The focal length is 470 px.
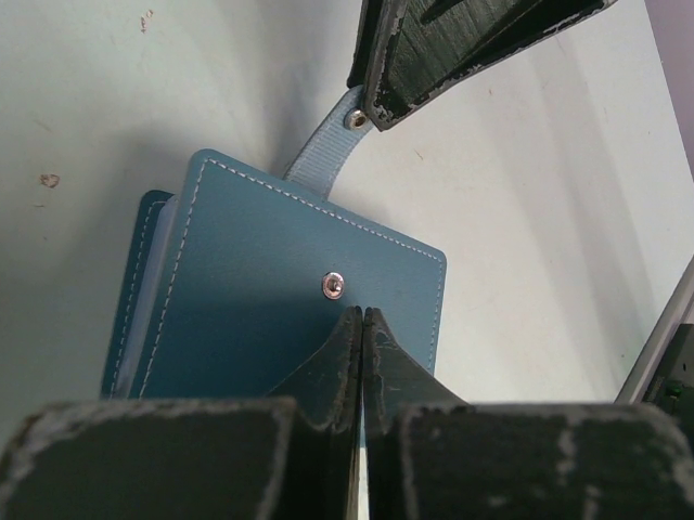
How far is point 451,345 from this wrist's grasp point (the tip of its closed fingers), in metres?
0.081

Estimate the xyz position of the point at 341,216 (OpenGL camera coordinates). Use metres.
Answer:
(-0.002, 0.014, -0.150)

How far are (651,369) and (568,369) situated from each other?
0.122 metres

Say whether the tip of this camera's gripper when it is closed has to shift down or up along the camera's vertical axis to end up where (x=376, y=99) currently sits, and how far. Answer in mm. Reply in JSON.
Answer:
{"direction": "up", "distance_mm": 69}

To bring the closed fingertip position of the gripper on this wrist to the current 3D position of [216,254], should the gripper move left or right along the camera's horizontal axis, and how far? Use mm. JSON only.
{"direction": "left", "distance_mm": 40}

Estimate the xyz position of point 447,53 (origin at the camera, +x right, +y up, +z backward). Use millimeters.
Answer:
(30, 62, -139)

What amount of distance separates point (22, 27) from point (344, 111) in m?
0.091

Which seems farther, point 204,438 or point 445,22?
point 445,22

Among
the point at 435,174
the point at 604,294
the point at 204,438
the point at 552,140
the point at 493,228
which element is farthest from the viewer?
the point at 604,294

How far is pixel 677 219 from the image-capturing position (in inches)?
16.46

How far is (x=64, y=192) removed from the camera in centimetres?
12.7

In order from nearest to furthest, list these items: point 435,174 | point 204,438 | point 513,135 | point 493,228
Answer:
point 204,438, point 435,174, point 493,228, point 513,135

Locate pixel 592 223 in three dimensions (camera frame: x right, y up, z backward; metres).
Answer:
(0.169, 0.025, -0.312)

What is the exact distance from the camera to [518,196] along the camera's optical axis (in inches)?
10.26

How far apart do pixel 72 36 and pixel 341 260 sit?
0.099 metres

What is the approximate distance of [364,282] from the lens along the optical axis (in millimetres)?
155

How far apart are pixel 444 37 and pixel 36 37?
11.2 cm

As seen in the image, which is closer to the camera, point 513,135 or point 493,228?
point 493,228

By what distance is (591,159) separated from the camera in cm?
32.2

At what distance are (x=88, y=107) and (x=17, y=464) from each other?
12.5cm

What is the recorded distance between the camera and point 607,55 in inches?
14.07

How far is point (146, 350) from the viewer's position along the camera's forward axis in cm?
11.3

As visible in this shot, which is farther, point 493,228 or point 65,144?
point 493,228

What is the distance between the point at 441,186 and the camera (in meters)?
0.221

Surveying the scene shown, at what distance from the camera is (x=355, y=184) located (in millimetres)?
188

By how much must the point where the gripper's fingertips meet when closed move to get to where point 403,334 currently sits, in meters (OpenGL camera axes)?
(0.015, -0.008, -0.014)
